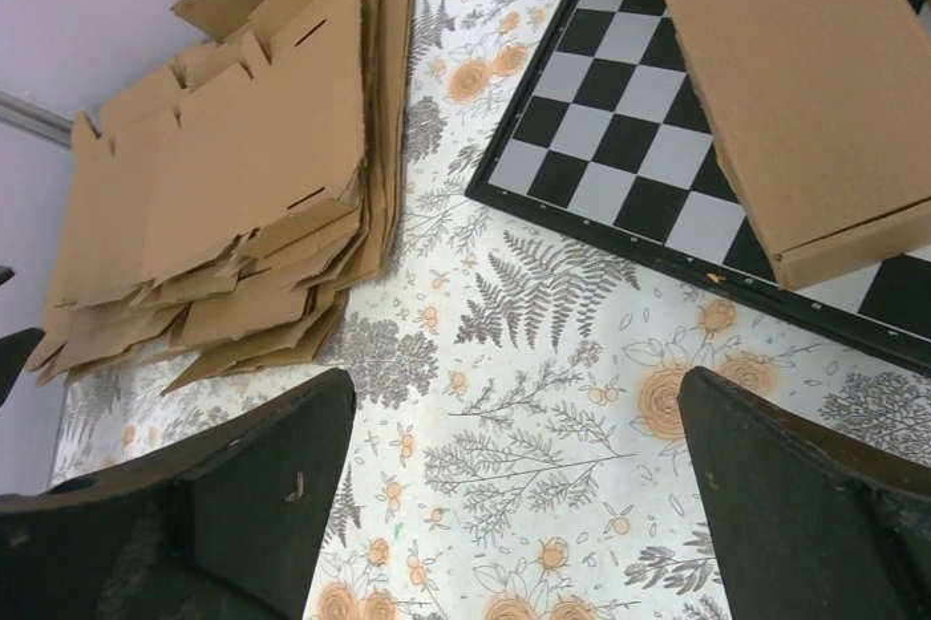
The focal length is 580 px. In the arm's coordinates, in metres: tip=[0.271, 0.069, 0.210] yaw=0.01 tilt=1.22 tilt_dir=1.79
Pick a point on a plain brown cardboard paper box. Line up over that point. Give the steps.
Plain brown cardboard paper box: at (863, 161)
Where the gripper would land: (706, 431)
Error right in the image ≈ 0.094 m
Error up in the image ≈ 0.105 m
Image right, in the arm's axes = (cos(yaw), sin(yaw)) = (cos(0.01), sin(0.01)) = (1.000, 0.010)
Image up, in the arm's axes = (-sin(yaw), cos(yaw)) = (-0.010, 1.000)
Move = error right × image right + error up × image up = 0.094 × (1.000, 0.010) + 0.105 × (-0.010, 1.000) = (0.093, 0.106) m
New position = tip + move = (0.271, 0.069) + (0.093, 0.106) = (0.364, 0.175) m
Distance to move = √(0.093² + 0.106²) = 0.141 m
Lined up before the move (within 0.02 m)? 0.141 ≥ 0.02, so no
